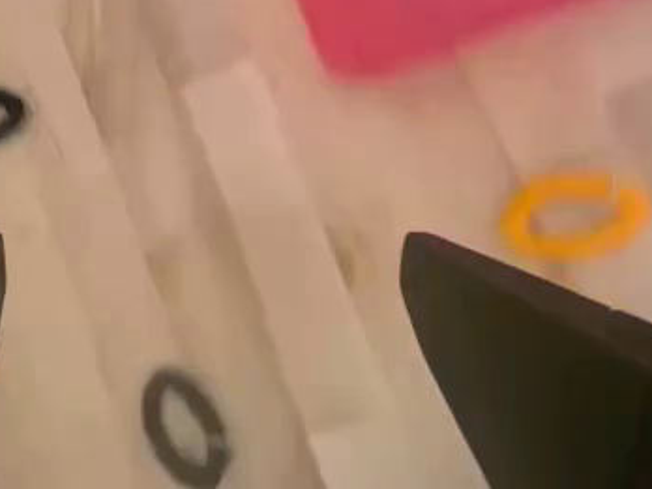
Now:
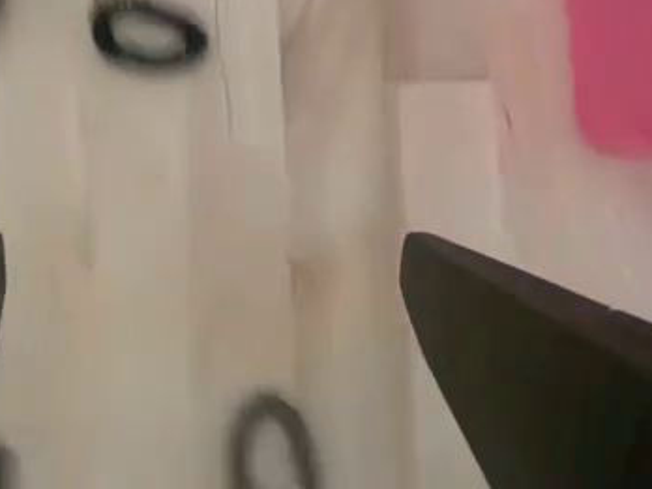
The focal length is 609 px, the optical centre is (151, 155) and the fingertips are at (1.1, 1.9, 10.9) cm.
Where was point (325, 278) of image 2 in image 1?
[171, 262]
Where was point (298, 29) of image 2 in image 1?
[91, 68]
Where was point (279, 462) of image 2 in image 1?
[187, 419]
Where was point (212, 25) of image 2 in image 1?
[24, 88]
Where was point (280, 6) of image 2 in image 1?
[71, 55]
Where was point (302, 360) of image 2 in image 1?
[178, 333]
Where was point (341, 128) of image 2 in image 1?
[150, 138]
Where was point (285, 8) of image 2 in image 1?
[75, 55]
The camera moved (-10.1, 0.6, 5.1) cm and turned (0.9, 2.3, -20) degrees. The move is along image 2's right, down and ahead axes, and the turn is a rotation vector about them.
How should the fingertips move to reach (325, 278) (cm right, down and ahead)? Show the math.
Same point in image 1: (171, 262)
Lens distortion: small
With the camera's turn undone = (171, 262) rotated by (-0.9, -2.3, 20) degrees = (107, 268)
Disparity in x = 107 - 325 = -218 px
Pixels from centre = 107 - 151 = -44 px
Depth = (focal length * move right - pixels from centre * move ahead) / disparity = (609 * (-10.1) - (-44) * 5.1) / (-218) = (-6150.9 - (-224.4)) / (-218) = -5926.5 / (-218) = 27.2 cm
Right of the camera = (x - centre x) * depth / focal length = (325 - 151) * 27.2 / 609 = 7.8 cm
Down from the camera = (y - centre y) * depth / focal length = (278 - 155) * 27.2 / 609 = 5.5 cm
Offset = (right, down, depth) - fingertips = (7.8, 5.5, 27.2) - (1.1, 1.9, 10.9) = (6.7, 3.6, 16.3) cm
Between the fingers? no
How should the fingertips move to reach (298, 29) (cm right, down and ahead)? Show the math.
Same point in image 1: (91, 68)
Lens distortion: small
With the camera's turn undone = (91, 68) rotated by (-0.9, -2.3, 20) degrees = (99, 58)
Disparity in x = 99 - 298 = -199 px
Pixels from centre = 99 - 151 = -52 px
Depth = (focal length * move right - pixels from centre * move ahead) / disparity = (609 * (-10.1) - (-52) * 5.1) / (-199) = (-6150.9 - (-265.2)) / (-199) = -5885.7 / (-199) = 29.6 cm
Right of the camera = (x - centre x) * depth / focal length = (298 - 151) * 29.6 / 609 = 7.1 cm
Down from the camera = (y - centre y) * depth / focal length = (29 - 155) * 29.6 / 609 = -6.1 cm
Offset = (right, down, depth) - fingertips = (7.1, -6.1, 29.6) - (1.1, 1.9, 10.9) = (6.0, -8.0, 18.7) cm
Between the fingers? no
